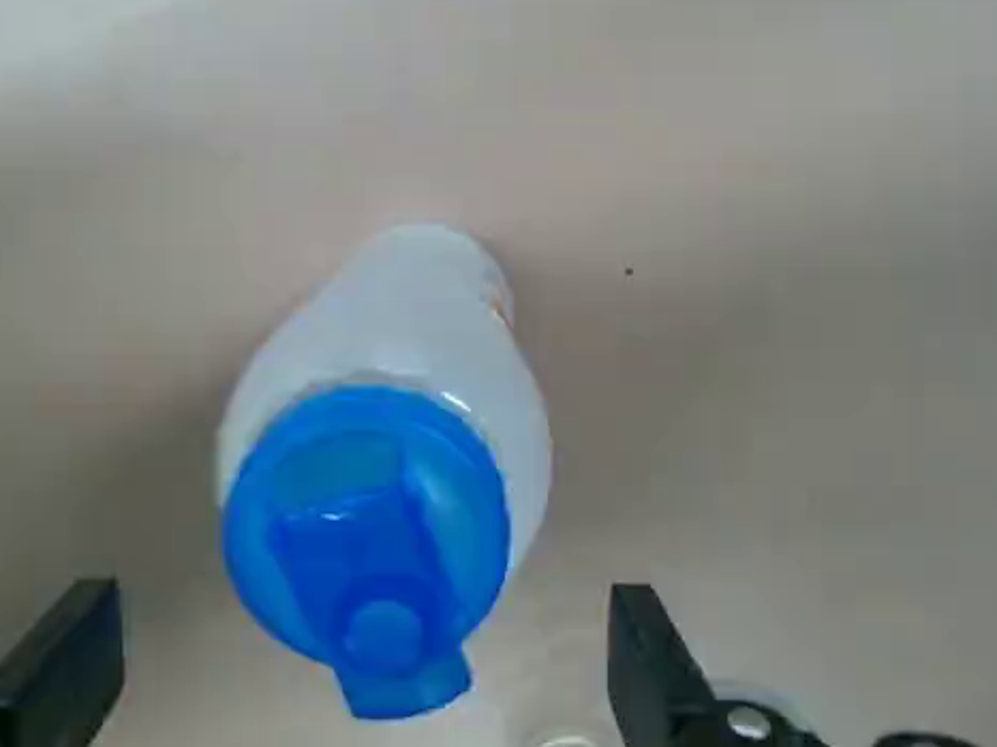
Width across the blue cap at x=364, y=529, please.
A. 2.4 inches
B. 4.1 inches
A
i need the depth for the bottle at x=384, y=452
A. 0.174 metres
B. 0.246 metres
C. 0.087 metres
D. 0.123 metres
A
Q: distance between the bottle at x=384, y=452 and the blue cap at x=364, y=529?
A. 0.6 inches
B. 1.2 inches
A
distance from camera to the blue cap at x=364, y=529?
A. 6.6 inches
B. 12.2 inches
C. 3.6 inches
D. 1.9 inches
A
